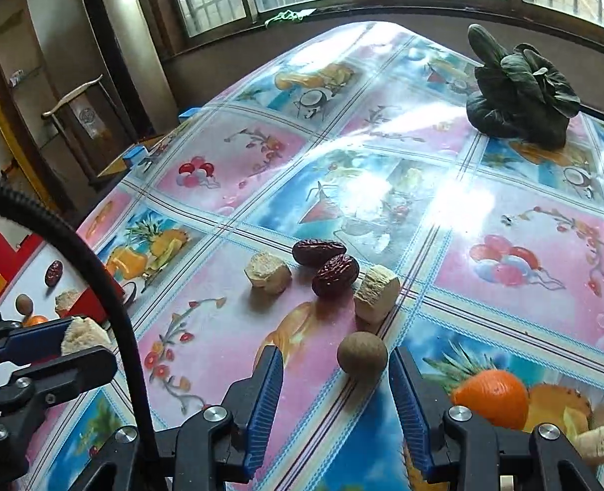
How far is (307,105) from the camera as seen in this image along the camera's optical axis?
0.332 m

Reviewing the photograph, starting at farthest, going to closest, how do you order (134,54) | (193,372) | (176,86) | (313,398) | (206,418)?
(176,86) > (134,54) > (193,372) > (313,398) > (206,418)

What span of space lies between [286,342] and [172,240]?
0.153m

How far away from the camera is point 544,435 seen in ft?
0.164

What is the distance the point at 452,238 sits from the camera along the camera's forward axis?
0.180 metres

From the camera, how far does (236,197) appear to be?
27.6 cm

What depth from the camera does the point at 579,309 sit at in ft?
0.394

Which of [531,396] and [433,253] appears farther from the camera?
[433,253]

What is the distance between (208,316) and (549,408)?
0.199 meters

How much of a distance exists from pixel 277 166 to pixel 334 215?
107mm

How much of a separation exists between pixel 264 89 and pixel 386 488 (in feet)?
1.329

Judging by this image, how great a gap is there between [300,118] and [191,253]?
19.3cm

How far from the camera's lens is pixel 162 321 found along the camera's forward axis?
7.55 inches

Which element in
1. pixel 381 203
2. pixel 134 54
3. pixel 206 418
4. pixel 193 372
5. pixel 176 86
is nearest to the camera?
pixel 206 418

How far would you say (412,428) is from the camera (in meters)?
0.074

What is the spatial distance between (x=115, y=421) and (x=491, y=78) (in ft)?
1.463

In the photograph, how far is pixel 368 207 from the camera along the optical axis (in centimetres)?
21.8

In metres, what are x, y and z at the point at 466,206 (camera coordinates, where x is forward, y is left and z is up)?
(0.197, -0.117, 0.030)

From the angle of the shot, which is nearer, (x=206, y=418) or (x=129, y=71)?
(x=206, y=418)

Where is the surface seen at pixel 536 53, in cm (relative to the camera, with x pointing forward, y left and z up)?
(25.5, -29.3, 26.7)

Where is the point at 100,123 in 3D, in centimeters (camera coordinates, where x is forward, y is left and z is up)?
(137.3, 114.6, 71.6)

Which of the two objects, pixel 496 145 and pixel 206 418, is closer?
pixel 206 418

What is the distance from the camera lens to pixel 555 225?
0.544 ft
